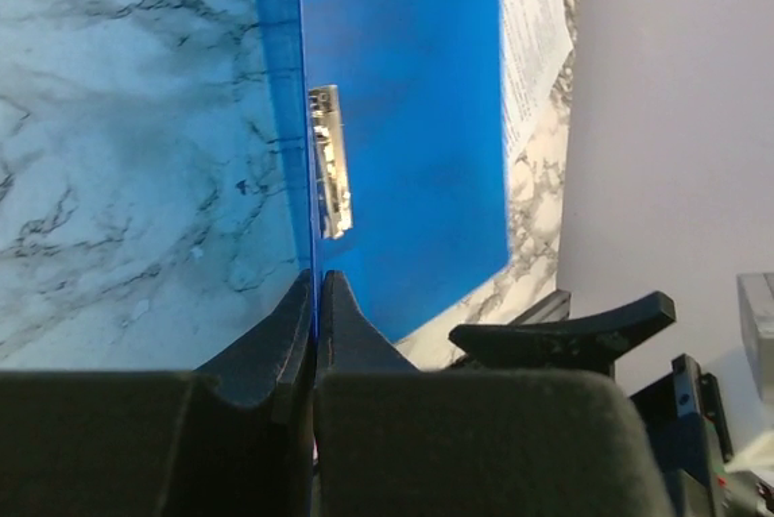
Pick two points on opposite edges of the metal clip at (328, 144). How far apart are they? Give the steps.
Real size ≈ 10.2 cm
Edge pixels: (322, 87), (338, 237)
Size in pixels = √((338 − 322)² + (237 − 87)²) = 151 px
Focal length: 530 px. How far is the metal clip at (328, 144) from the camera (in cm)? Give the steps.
Distance = focal length × real size / size in pixels = 530 × 10.2 / 151 = 35.8 cm
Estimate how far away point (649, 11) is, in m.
0.685
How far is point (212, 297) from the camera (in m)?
0.299
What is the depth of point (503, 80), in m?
0.549
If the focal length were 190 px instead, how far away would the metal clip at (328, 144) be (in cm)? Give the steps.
Distance = focal length × real size / size in pixels = 190 × 10.2 / 151 = 12.8 cm
